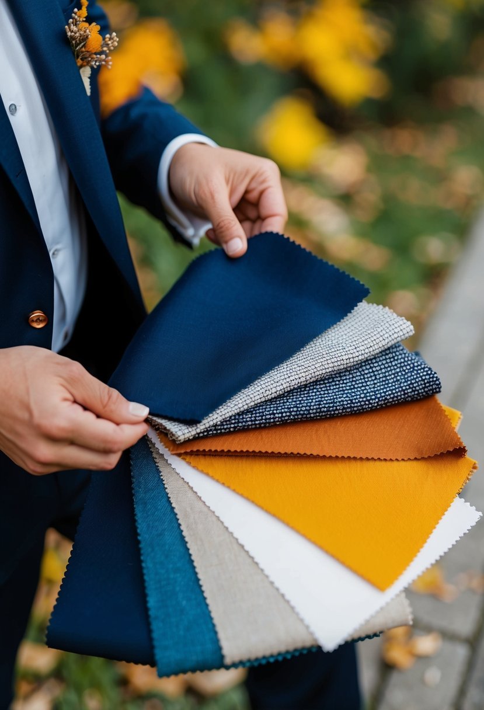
The camera is separated from the white fabric swatch at (x=312, y=564) by 73.1 cm.
The distance from the camera to the white textured mesh swatch at (x=307, y=365) is 80.2 cm.
The scene depth at the orange rust fabric swatch at (x=342, y=435) is 79.7 cm.
Along the camera's viewing axis, the blue speckled tweed swatch at (x=344, y=393) is 80.5 cm out.
Depth comparison of the beige linen fabric swatch at (x=247, y=585) and the navy blue fabric swatch at (x=231, y=326): the farther is the navy blue fabric swatch.
The z-distance from the camera to point (x=79, y=460) is 72.4 cm.
From the lens, point (x=14, y=295) is about 83.8 cm away.
Straight-line distance, the beige linen fabric swatch at (x=247, y=585) to the white fabric swatch at (x=312, y=564): 4.8 cm.
